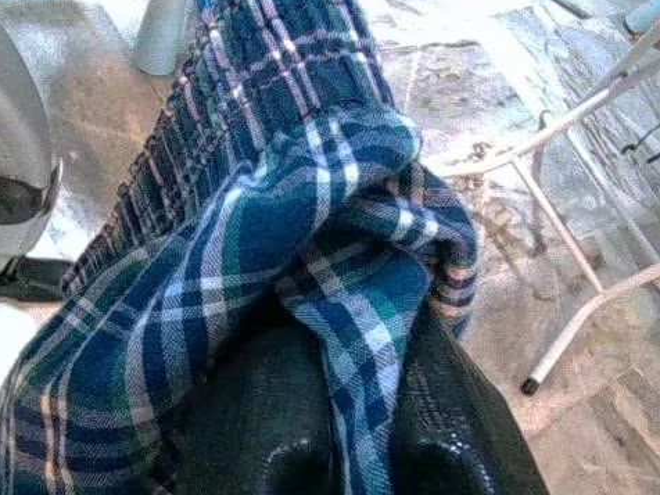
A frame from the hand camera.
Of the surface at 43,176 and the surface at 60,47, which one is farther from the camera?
That's the surface at 60,47.
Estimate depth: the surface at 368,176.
Depth: 7 cm.
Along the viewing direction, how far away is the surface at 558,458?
The surface at 558,458 sits about 107 cm away.
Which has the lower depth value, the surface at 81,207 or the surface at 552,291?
It looks like the surface at 81,207 is nearer.
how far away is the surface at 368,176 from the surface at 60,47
Roughly 113 cm.
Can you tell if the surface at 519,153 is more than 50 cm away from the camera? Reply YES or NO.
YES
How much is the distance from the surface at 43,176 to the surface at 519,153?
About 93 cm.
